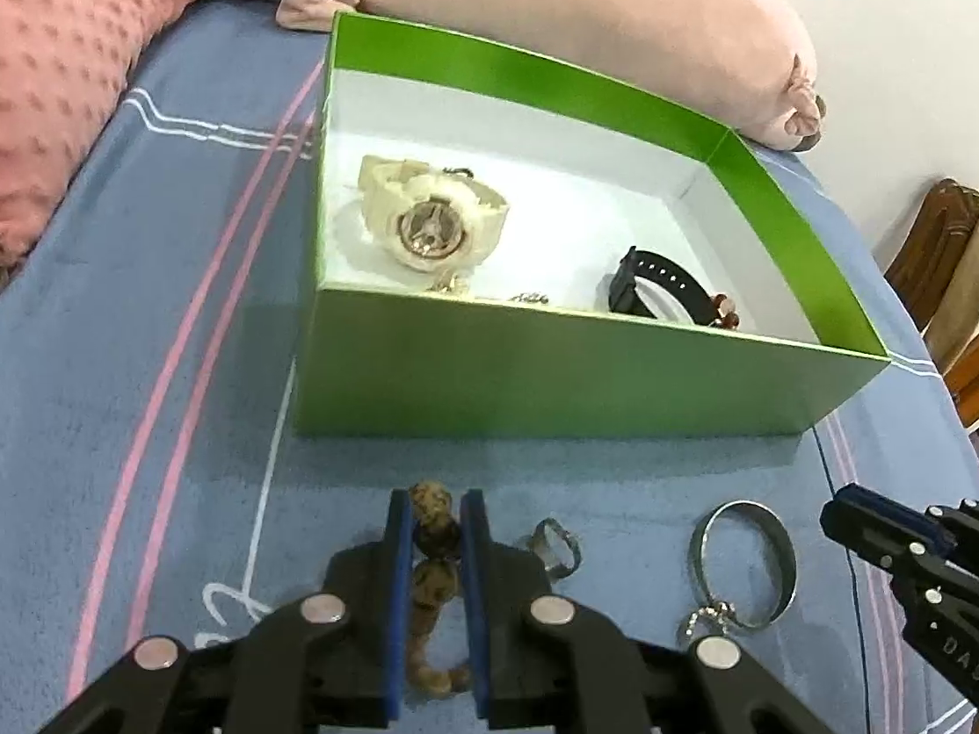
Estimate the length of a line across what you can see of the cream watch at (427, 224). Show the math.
Real span: about 4.4 cm
Edge pixels: (419, 271), (437, 169)
Span in the image = sqrt((437 - 419)^2 + (271 - 169)^2) = 104 px
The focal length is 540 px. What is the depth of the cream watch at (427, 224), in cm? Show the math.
Depth = focal length * real span / span in the image = 540 * 4.4 / 104 = 22.8 cm
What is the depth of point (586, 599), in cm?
17.0
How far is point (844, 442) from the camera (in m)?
0.266
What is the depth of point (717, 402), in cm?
19.9
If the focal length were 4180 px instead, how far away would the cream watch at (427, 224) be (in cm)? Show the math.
Depth = focal length * real span / span in the image = 4180 * 4.4 / 104 = 176.8 cm
